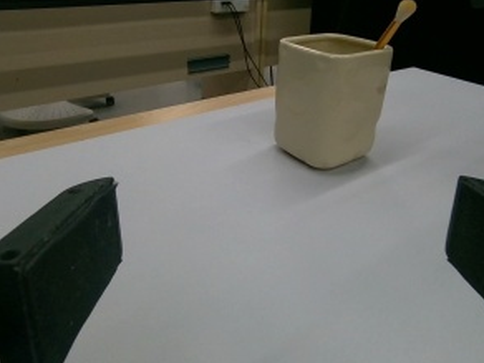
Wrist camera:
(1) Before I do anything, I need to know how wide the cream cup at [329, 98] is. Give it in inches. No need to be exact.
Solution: 4 in
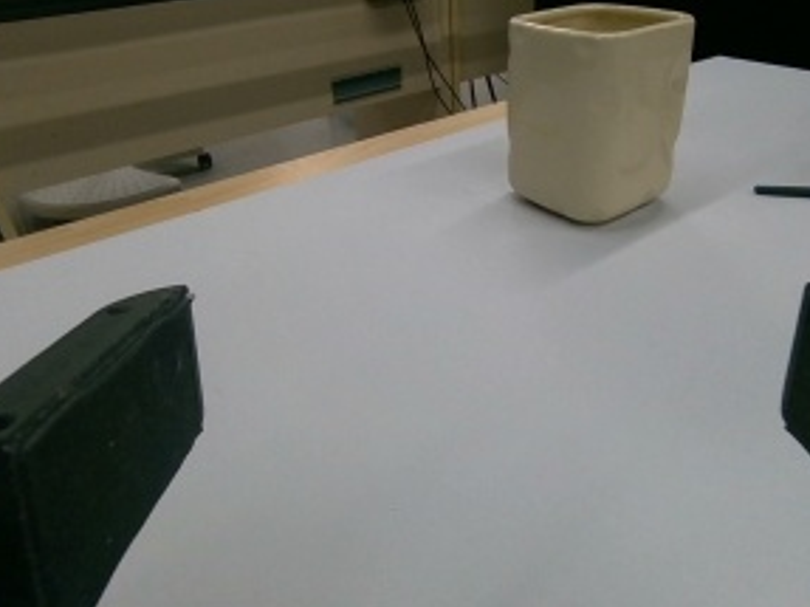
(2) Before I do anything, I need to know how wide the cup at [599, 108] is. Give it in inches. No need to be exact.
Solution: 4 in
